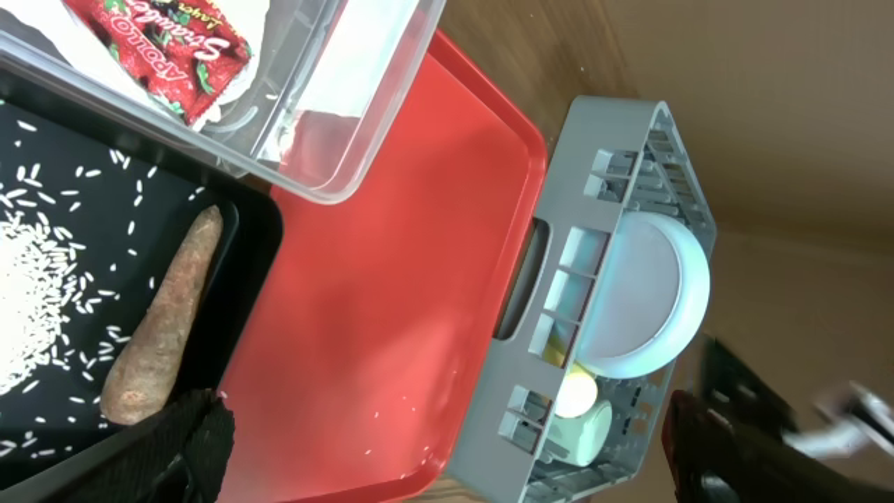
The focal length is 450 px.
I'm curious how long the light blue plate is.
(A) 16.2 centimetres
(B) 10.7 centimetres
A
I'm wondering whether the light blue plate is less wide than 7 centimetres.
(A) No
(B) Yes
A
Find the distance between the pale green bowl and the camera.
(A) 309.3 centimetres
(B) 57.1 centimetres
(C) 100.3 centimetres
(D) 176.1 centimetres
B
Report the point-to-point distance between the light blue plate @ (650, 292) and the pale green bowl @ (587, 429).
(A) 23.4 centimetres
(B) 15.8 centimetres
A
